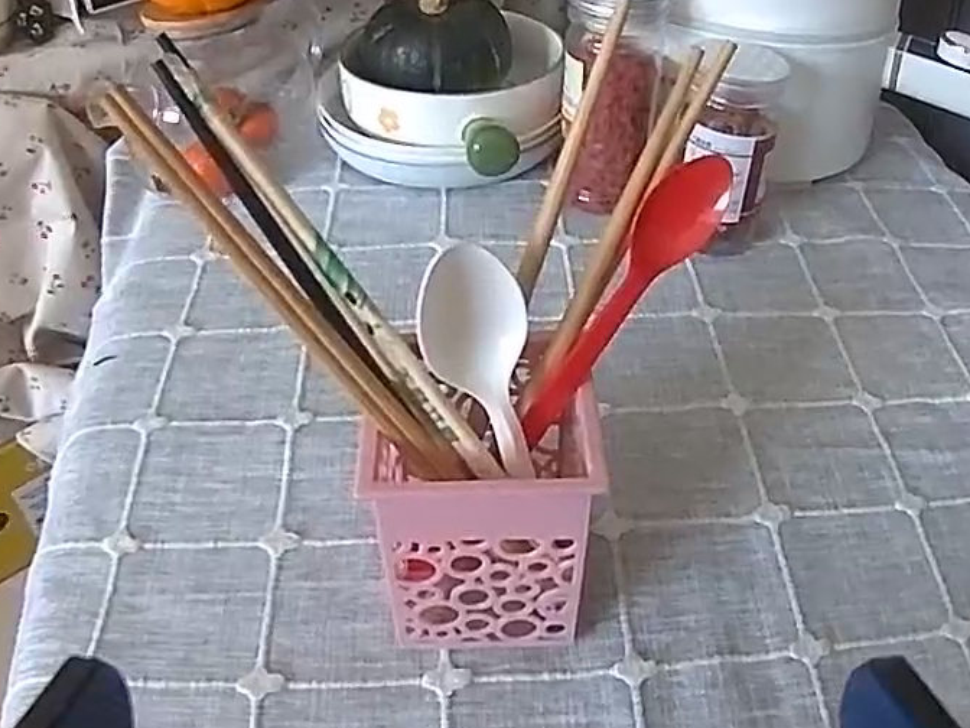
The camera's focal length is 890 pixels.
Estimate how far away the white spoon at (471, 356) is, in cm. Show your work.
Physical span ≈ 3.3 cm
Endpoints: (421, 356), (521, 357)
Apparent span = √((521 − 421)² + (357 − 356)²) = 100 px
Depth = focal length × physical span / apparent span = 890 × 3.3 / 100 = 29.4 cm
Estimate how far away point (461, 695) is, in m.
0.321
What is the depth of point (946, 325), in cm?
47.0
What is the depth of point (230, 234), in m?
0.250
